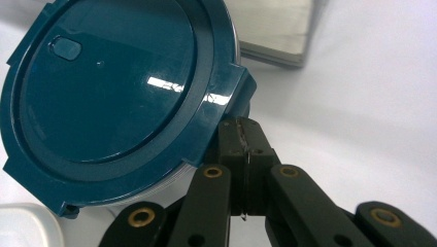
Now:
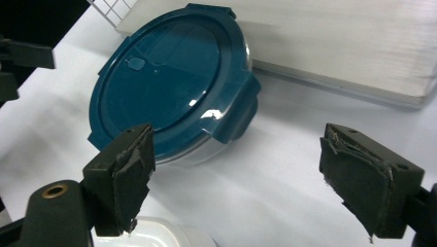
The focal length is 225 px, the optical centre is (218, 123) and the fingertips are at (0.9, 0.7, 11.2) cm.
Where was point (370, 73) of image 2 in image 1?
[259, 31]
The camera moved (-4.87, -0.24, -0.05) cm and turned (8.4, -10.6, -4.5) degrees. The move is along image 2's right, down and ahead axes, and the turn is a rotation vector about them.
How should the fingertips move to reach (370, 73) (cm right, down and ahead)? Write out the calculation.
Same point in image 1: (259, 31)
Lens distortion: small
With the camera's turn undone = (259, 31) rotated by (-8.4, 10.6, 4.5) degrees = (307, 69)
Parallax in x = 307 − 370 = -63 px
Pixels from centre = 307 − 218 = 89 px
Depth = (focal length × move right − pixels from centre × move ahead) ÷ parallax = (225 × (-4.87) − 89 × (-0.05)) ÷ (-63) = (-1095.75 − (-4.45)) ÷ (-63) = -1091.3 ÷ (-63) = 17.3 cm
Right of the camera ≈ 11.9 cm
Down from the camera ≈ -3.9 cm
From the fingertips = (right, down, depth) − fingertips = (11.9, -3.9, 17.3) − (0.9, 0.7, 11.2) = (11.0, -4.6, 6.1) cm
Is that point where the fingertips would close? no
